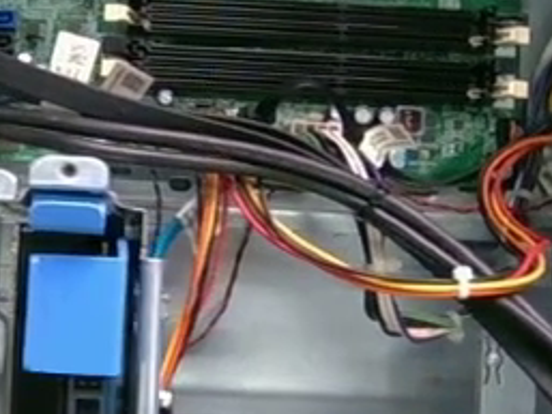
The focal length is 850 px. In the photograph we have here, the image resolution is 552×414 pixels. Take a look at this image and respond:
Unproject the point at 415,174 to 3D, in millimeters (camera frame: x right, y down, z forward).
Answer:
(53, -13, 349)

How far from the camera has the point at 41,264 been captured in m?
0.18

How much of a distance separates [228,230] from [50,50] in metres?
0.10

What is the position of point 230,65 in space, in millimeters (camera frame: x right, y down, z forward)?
(-18, -55, 330)

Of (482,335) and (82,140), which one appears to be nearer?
(82,140)

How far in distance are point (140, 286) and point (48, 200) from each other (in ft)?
0.11

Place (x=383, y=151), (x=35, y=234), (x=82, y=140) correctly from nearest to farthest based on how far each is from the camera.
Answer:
(x=35, y=234) → (x=82, y=140) → (x=383, y=151)

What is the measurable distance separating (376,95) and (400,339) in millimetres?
101

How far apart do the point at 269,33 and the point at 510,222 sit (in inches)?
4.39

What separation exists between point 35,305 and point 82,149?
0.277 feet

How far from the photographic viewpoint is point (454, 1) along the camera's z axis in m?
0.35

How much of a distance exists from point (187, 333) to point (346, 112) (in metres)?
0.11

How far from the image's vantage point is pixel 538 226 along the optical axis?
0.33m

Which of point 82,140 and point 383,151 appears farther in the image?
point 383,151

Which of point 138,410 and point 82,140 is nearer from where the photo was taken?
point 138,410

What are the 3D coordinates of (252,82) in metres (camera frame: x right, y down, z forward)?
(-0.010, -0.048, 0.331)

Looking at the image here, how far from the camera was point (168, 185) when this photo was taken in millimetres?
333

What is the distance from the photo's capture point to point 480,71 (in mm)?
344

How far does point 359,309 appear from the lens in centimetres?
36.0

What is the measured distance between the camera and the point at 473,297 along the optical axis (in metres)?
0.27

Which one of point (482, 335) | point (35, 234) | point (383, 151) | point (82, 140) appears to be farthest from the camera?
point (383, 151)

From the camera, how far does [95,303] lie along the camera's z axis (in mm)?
184

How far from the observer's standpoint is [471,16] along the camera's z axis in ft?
1.14
